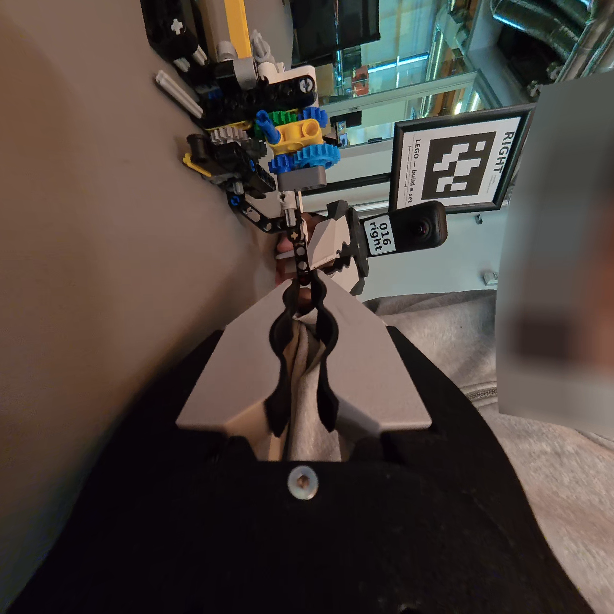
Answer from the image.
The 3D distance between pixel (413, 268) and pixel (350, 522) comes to 116.3 in.
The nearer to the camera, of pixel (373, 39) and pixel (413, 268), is pixel (373, 39).
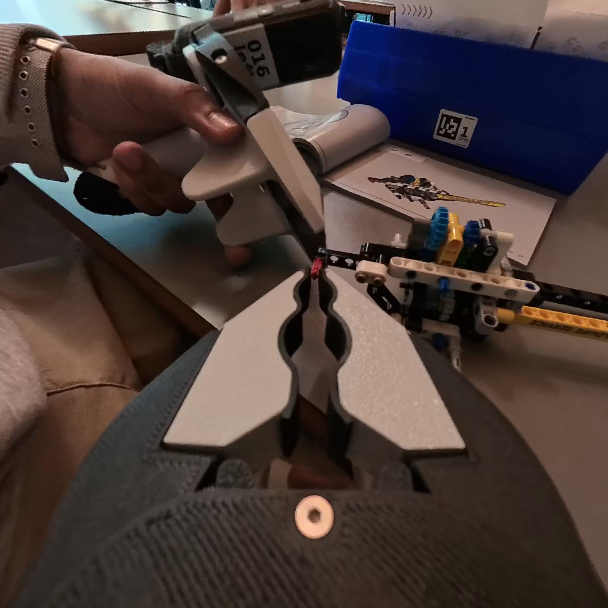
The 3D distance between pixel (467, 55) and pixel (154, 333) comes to 14.3 in.
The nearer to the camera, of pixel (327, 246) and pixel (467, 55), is pixel (327, 246).
